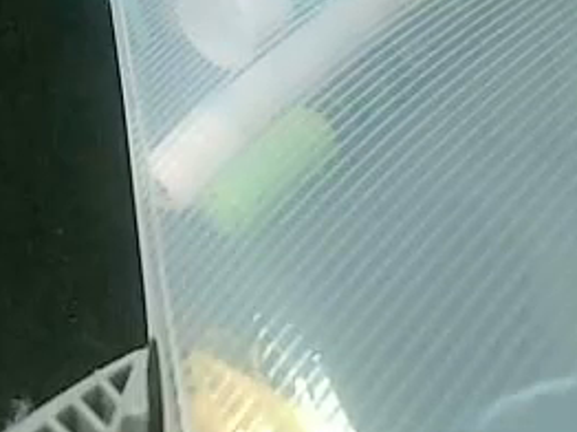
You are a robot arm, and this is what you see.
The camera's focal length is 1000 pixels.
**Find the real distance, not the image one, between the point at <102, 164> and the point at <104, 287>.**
2.9 cm.

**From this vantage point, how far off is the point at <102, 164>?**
23.5 cm.

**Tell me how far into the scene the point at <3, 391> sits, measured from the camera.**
22.3 cm.

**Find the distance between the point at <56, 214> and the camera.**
23.2 cm.

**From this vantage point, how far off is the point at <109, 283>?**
23.0 cm.

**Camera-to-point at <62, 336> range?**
22.7 cm.

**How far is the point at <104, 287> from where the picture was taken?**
23.0 cm.

